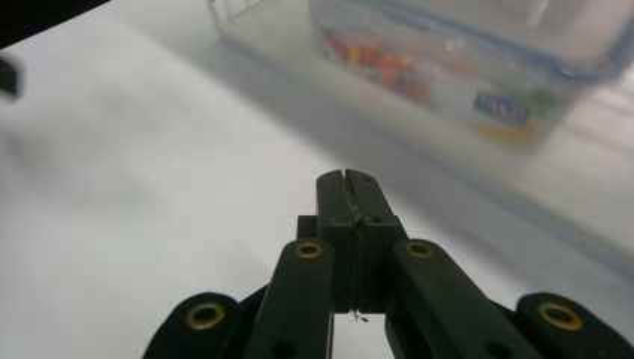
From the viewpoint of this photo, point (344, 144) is 24cm away.
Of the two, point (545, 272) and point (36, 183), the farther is point (36, 183).
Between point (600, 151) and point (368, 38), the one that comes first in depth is point (600, 151).
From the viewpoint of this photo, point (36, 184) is 24cm away.
